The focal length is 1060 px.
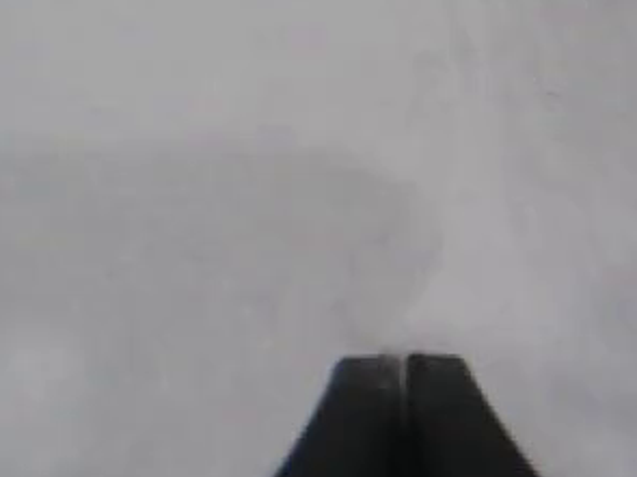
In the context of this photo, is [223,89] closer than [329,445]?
No

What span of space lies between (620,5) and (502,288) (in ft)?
0.244

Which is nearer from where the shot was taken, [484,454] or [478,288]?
[484,454]

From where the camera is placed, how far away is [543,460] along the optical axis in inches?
7.37

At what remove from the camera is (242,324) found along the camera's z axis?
0.189m

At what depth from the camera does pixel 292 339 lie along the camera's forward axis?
0.189m

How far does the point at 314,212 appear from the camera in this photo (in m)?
0.198

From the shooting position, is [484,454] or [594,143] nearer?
[484,454]

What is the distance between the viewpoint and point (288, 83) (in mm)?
208

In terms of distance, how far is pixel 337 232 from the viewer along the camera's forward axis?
0.198 m

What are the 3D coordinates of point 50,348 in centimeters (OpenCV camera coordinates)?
(-4.4, 1.8, 18.3)

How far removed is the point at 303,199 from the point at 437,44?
0.046 m

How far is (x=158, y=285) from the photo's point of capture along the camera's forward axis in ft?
0.621

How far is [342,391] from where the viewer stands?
10.7 cm

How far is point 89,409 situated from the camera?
18.0 cm

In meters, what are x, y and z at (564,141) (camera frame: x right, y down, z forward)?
(0.050, -0.020, 0.212)

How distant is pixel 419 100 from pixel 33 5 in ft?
0.253

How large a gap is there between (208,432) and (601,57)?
11.2 centimetres

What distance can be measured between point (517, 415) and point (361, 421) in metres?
0.096

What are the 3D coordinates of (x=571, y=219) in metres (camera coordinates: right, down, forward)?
(0.049, -0.004, 0.205)
